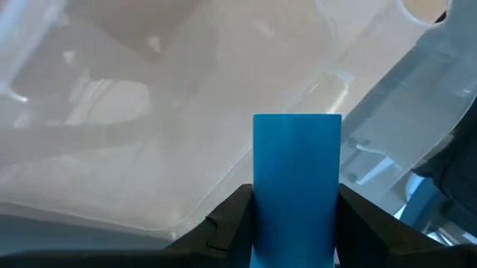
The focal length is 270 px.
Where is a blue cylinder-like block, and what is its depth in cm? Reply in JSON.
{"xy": [296, 138], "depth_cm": 8.2}
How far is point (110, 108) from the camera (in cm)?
13.4
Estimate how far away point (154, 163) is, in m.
0.17
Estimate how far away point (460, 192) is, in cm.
51.2
